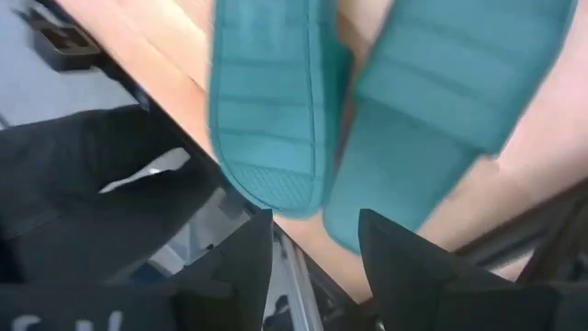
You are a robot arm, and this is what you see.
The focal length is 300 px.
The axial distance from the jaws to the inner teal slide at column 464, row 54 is 0.075 metres.
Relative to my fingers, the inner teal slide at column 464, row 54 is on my right.
